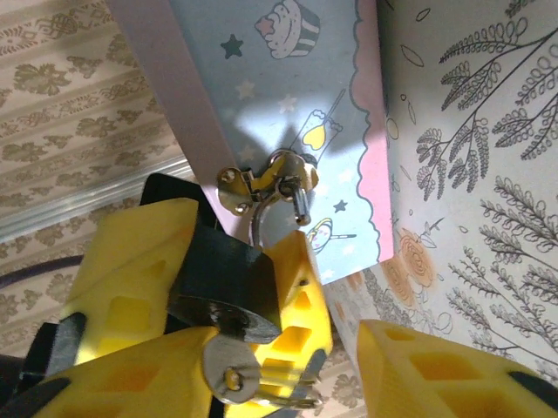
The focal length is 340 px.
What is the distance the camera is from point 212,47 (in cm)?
9.7

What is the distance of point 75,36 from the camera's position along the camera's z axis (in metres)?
0.44

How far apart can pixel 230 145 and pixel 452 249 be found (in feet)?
0.29

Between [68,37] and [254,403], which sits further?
[68,37]

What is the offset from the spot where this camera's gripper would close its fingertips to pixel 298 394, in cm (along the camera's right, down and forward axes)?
(0.5, 2.7, 2.1)

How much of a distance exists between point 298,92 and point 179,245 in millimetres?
64

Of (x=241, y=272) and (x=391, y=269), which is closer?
(x=241, y=272)

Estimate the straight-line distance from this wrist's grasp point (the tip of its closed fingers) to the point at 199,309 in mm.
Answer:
26

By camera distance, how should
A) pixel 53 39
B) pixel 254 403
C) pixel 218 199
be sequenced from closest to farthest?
pixel 254 403 → pixel 218 199 → pixel 53 39

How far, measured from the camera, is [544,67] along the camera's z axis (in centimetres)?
6.6

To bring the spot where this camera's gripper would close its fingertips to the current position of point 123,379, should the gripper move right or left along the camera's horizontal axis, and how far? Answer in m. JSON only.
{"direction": "left", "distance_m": 0.035}

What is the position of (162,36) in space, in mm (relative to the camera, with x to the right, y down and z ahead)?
(-33, -47, 92)

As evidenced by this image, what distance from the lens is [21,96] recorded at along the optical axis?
498mm

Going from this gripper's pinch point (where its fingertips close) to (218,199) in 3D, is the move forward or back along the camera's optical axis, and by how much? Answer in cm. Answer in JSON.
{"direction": "forward", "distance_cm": 3.8}

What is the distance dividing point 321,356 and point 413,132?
0.276 feet

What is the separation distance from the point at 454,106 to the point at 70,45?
0.52m

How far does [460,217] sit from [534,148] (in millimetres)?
41

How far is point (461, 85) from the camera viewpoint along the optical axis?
90 millimetres

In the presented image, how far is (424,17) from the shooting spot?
0.10 m

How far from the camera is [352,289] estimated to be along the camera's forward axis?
354mm

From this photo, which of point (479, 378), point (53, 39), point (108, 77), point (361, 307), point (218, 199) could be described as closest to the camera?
point (479, 378)

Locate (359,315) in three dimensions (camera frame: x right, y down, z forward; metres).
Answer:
(0.085, 0.116, 0.369)

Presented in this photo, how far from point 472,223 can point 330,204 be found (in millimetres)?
56

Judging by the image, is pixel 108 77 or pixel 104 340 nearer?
pixel 104 340

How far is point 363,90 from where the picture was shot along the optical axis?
120mm

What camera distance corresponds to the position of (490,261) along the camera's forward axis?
0.345 feet

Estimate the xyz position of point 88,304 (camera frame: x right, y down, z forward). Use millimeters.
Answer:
(-48, 24, 84)
